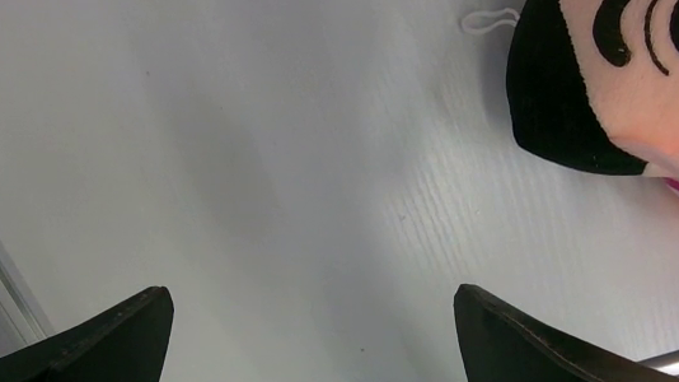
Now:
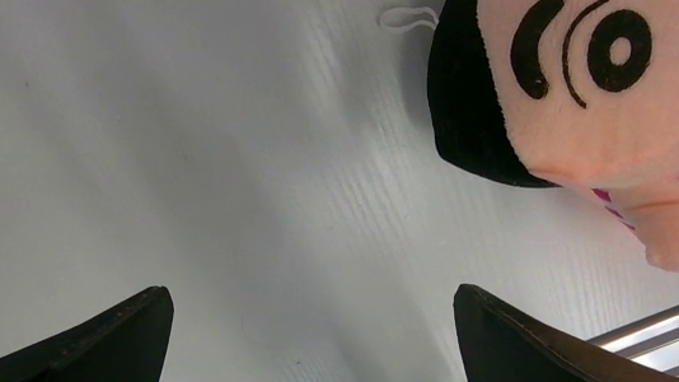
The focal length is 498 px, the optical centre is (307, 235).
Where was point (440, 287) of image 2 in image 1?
[508, 283]
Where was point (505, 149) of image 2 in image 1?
[587, 117]
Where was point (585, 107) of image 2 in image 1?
[668, 74]
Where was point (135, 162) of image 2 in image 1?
[229, 142]
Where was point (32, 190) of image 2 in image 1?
[136, 163]
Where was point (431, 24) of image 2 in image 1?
[512, 22]
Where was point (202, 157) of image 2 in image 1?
[290, 140]
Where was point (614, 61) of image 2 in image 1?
out of view
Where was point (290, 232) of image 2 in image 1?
[365, 217]
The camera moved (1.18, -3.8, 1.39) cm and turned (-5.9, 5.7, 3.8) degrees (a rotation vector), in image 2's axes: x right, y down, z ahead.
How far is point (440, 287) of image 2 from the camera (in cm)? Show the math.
Same point in image 1: (508, 283)
Lens distortion: small
Without the rotation = (508, 283) rotated by (5.9, -5.7, -3.8) degrees = (453, 220)
Parallax in y = 220 - 287 = -67 px
Pixels from centre = 220 - 235 = -15 px
Depth = (focal length * move down - pixels from centre * move ahead) / parallax = (498 * (-3.8) - (-15) * 1.39) / (-67) = (-1892.4 - (-20.85)) / (-67) = -1871.55 / (-67) = 27.9 cm
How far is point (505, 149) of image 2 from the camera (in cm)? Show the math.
Same point in image 1: (587, 117)
Lens distortion: small
Without the rotation = (587, 117) rotated by (5.9, -5.7, -3.8) degrees = (523, 52)
Parallax in y = 52 - 149 = -97 px
Pixels from centre = 52 - 235 = -183 px
Depth = (focal length * move down - pixels from centre * move ahead) / parallax = (498 * (-3.8) - (-183) * 1.39) / (-97) = (-1892.4 - (-254.37)) / (-97) = -1638.03 / (-97) = 16.9 cm
